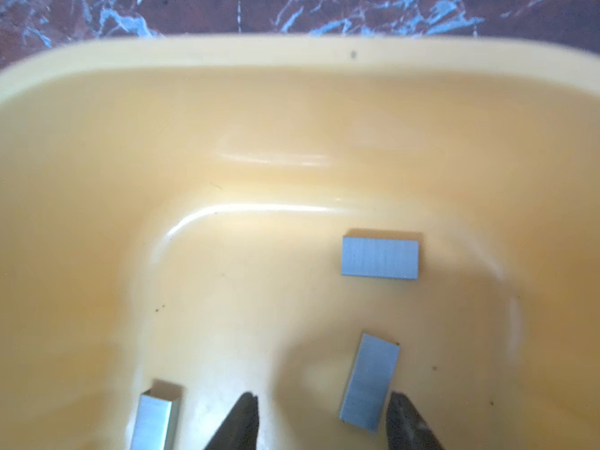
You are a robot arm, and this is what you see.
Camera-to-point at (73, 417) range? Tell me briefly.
Estimated at 10.1 cm.
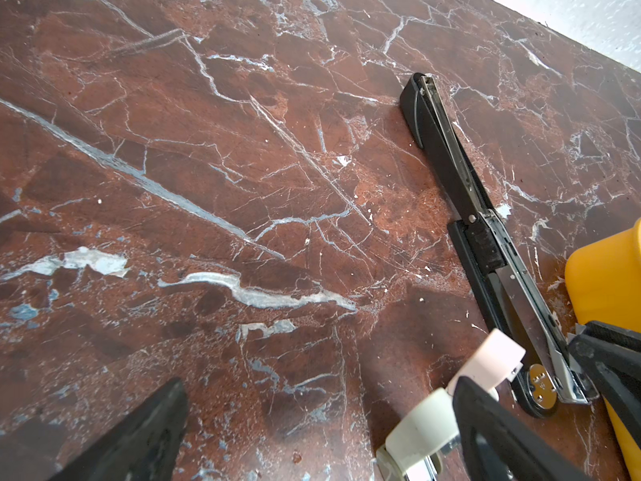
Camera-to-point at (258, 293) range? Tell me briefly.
Estimated at 17.6 cm.
